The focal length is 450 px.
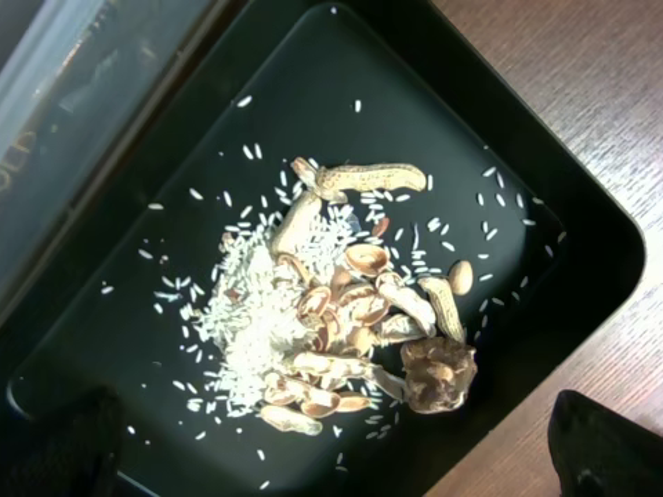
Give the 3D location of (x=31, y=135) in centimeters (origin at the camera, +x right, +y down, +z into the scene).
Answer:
(-7.6, -2.9, 11.3)

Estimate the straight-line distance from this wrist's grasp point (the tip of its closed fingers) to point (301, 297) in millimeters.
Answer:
119

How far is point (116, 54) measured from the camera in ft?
0.453

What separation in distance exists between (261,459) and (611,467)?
20.2 centimetres

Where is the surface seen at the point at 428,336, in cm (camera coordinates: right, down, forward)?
(4.8, 4.3, 22.1)

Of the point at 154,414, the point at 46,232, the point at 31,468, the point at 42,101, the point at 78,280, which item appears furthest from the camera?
the point at 154,414

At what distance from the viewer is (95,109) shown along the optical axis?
0.153m

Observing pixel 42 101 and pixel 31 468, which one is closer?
pixel 31 468

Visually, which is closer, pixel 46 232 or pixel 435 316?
pixel 46 232

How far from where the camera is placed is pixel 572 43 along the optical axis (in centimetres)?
20.1

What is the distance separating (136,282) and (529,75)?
20.8cm

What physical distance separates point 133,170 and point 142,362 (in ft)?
0.320

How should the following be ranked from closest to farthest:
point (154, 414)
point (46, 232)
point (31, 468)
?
point (31, 468) → point (46, 232) → point (154, 414)

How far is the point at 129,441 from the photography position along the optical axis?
23.4cm

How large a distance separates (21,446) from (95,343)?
0.170 meters

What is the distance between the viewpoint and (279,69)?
196 millimetres

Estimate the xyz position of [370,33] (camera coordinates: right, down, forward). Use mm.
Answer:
(17, -94, 194)

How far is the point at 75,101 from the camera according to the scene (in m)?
0.129

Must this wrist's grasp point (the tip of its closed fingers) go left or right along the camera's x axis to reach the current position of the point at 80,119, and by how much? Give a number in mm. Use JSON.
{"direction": "left", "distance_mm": 81}

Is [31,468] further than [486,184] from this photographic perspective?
No

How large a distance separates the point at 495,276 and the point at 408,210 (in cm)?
5.6

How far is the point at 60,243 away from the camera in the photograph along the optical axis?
191mm

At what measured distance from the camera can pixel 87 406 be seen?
0.271ft

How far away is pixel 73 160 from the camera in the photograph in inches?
6.41

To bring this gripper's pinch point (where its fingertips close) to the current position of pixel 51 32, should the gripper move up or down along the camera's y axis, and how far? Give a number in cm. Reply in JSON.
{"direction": "up", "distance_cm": 8.2}

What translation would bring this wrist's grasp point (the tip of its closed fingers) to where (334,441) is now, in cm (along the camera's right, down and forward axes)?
(0.2, 6.9, 14.6)

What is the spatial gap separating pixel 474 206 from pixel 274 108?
0.341 feet
